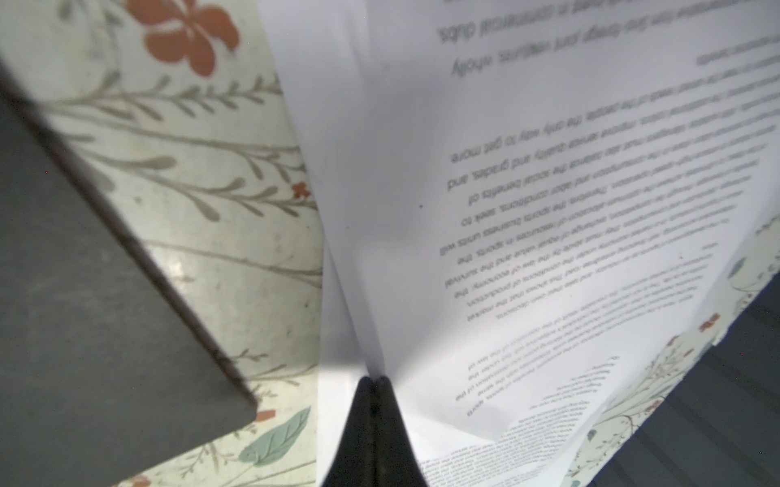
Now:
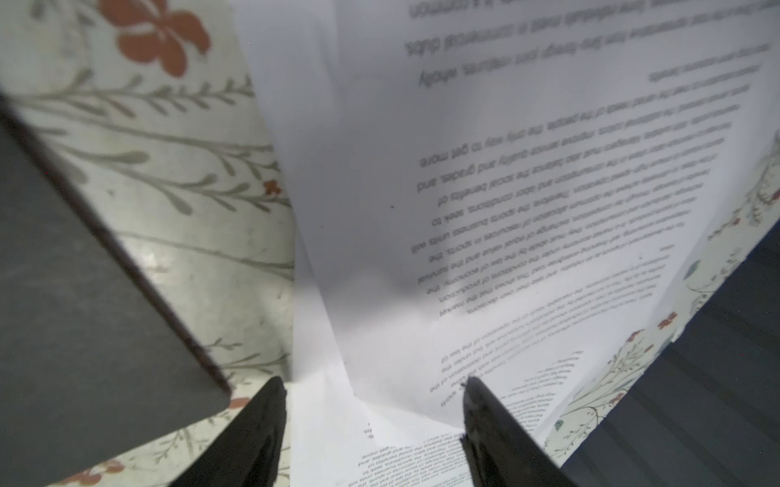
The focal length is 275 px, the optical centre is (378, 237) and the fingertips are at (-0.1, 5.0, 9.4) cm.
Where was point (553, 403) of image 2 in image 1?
[587, 412]
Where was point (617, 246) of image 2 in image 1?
[656, 245]
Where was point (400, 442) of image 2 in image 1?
[426, 454]
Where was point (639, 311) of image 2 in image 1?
[678, 314]
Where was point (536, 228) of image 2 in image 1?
[571, 227]
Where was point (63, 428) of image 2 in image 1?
[90, 443]
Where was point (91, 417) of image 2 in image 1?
[118, 432]
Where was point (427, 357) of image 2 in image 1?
[453, 364]
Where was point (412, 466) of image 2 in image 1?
[439, 479]
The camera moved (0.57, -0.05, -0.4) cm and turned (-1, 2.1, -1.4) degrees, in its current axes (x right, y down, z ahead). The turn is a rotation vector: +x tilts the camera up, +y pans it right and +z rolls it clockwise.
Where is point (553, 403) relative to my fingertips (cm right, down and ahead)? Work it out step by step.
Same point in image 1: (587, 412)
Lens distortion: small
With the camera's turn undone = (587, 412) rotated by (1, -2.1, 1.4) degrees = (565, 406)
Shift in x = 565 - 553 = 12 px
Pixels from centre = 565 - 378 = 187 px
Depth = (focal length · move right - pixels from centre · move ahead) / shift = (275 · 0.57 - 187 · (-0.4)) / 12 = (156.75 - (-74.8)) / 12 = 231.55 / 12 = 19.3 cm
Right of the camera ≈ 12.4 cm
Down from the camera ≈ 11.0 cm
Offset = (right, down, depth) - fingertips = (12.4, 11.0, 19.3) - (-0.1, 5.0, 9.4) = (12.5, 6.0, 9.9) cm
Would closing now pinch that exact spot? no
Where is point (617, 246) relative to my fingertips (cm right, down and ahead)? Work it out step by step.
Same point in image 1: (656, 245)
Lens distortion: small
With the camera's turn undone = (656, 245) rotated by (1, -2.1, 1.4) degrees = (636, 246)
Shift in x = 636 - 617 = 19 px
Pixels from centre = 636 - 378 = 258 px
Depth = (focal length · move right - pixels from centre · move ahead) / shift = (275 · 0.57 - 258 · (-0.4)) / 19 = (156.75 - (-103.2)) / 19 = 259.95 / 19 = 13.7 cm
Right of the camera = (x - centre x) · depth / focal length = (617 - 378) · 13.7 / 275 = 11.9 cm
Down from the camera = (y - centre y) · depth / focal length = (246 - 237) · 13.7 / 275 = 0.4 cm
Offset = (right, down, depth) - fingertips = (11.9, 0.4, 13.7) - (-0.1, 5.0, 9.4) = (12.0, -4.6, 4.3) cm
Would closing now pinch that exact spot? no
